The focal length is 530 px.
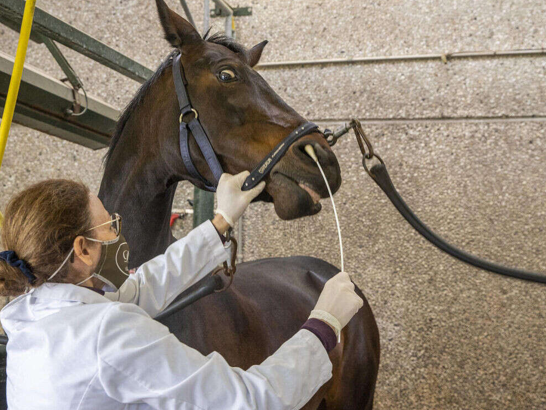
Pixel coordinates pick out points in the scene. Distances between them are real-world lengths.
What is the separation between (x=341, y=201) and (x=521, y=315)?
1.13m

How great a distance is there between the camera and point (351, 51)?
3178mm

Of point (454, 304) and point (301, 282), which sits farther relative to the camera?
point (454, 304)

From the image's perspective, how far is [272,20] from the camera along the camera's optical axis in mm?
3259

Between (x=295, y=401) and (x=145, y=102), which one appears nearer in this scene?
(x=295, y=401)

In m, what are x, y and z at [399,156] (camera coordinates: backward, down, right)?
(-3.05, -0.27, 0.71)

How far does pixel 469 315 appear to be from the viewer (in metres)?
2.88

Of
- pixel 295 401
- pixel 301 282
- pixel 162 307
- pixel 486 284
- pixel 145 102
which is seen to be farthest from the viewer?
pixel 486 284

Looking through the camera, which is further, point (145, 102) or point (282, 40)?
point (282, 40)

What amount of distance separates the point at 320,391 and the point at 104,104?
1.63 m

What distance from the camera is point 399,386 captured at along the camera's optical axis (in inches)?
115

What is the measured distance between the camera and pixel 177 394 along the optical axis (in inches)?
29.5

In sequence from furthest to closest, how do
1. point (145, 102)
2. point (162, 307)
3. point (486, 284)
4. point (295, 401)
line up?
point (486, 284) > point (145, 102) > point (162, 307) > point (295, 401)

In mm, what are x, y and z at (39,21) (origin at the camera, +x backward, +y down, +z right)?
(-1839, -627, -804)

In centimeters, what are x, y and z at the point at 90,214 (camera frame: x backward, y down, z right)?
(-92, 2, -32)

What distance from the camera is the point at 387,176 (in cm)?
134

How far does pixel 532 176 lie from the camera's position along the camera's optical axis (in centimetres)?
291

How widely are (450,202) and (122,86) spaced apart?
2.07 meters

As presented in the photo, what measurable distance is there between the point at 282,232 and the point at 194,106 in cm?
185

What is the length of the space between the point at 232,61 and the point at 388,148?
6.04 feet

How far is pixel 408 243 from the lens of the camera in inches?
118

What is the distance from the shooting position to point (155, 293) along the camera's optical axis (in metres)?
1.25

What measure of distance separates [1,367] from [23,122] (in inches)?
46.3
